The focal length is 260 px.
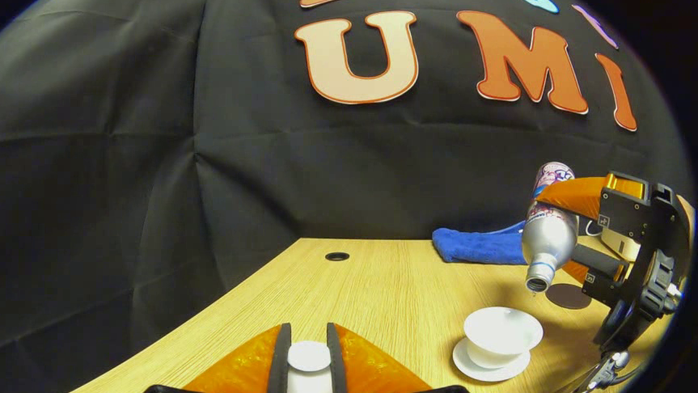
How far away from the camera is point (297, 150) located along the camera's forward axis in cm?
69.1

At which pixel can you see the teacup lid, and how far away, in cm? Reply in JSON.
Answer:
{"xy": [310, 366], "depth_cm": 9.0}

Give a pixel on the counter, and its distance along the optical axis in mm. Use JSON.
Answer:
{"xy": [376, 289], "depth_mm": 430}

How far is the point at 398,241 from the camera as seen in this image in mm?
712

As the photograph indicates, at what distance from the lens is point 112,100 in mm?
347

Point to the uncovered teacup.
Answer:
(502, 333)

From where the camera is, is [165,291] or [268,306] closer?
[268,306]

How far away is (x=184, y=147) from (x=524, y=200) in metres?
0.947

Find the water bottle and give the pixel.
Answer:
(547, 236)

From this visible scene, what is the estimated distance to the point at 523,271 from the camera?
1.455ft

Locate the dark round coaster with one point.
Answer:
[568, 296]

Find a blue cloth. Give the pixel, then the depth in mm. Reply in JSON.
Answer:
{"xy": [473, 246], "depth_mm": 548}

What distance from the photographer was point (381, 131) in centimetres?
65.0

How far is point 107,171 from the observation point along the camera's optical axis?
1.165 ft

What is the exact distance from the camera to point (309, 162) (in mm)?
696

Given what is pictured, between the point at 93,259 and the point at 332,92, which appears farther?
the point at 332,92

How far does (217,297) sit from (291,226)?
371 mm

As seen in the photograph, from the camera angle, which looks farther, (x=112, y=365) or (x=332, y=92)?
(x=332, y=92)

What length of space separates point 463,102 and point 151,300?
95.1 centimetres

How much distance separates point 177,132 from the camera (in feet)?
1.872

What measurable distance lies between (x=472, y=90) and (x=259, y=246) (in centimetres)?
79.0

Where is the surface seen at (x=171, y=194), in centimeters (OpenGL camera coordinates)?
(-44.9, 1.7, -55.1)

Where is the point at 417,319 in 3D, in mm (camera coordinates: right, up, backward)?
(105, -191, -321)
